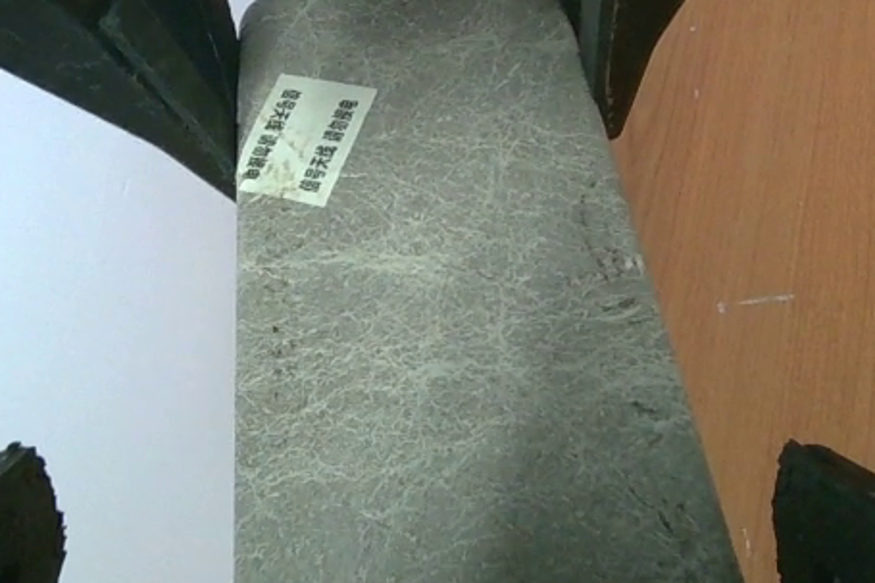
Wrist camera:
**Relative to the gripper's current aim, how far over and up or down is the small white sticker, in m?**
Jog 0.02 metres left and 0.03 metres up.

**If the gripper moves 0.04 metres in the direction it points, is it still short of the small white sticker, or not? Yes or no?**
yes

